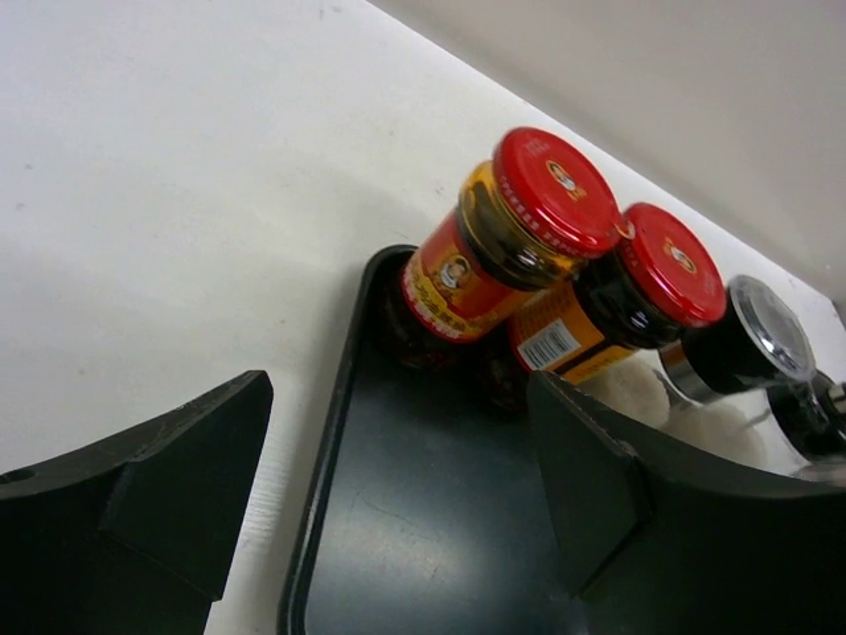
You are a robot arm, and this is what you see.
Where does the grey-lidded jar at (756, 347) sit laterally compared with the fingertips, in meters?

right 0.173 meters

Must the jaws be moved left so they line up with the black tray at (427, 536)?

no

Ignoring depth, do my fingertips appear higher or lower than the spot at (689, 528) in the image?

higher

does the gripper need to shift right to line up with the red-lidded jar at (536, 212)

yes

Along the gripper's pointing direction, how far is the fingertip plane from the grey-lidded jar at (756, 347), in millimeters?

approximately 69 millimeters

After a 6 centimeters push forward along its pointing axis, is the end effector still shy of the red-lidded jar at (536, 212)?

yes

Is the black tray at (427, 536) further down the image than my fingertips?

yes

